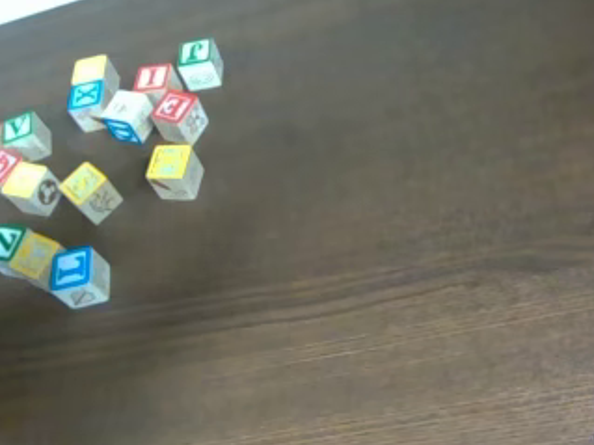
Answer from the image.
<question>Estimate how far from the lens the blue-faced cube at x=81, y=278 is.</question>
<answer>41.5 cm.</answer>
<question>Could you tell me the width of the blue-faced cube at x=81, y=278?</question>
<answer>3.8 cm.</answer>
